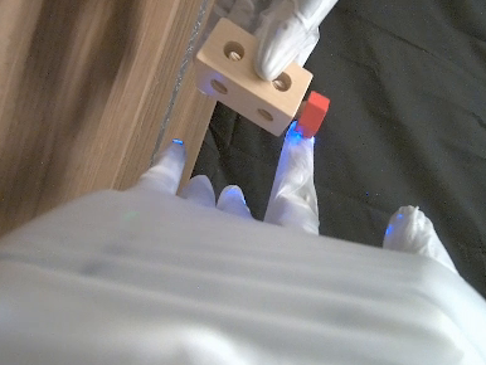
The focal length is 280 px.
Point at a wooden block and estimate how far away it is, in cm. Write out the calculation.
Pixel: (248, 72)
Edges: (202, 47), (297, 109)
Apparent size = sqrt((297 - 202)**2 + (109 - 47)**2) = 113 px
Physical size ~ 5.8 cm
Distance from the camera = focal length * physical size / apparent size = 280 * 5.8 / 113 = 14.4 cm
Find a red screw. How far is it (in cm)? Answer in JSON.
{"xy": [312, 112], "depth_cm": 14.3}
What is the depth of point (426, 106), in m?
0.68
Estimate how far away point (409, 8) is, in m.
0.67
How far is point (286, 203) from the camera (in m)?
0.12
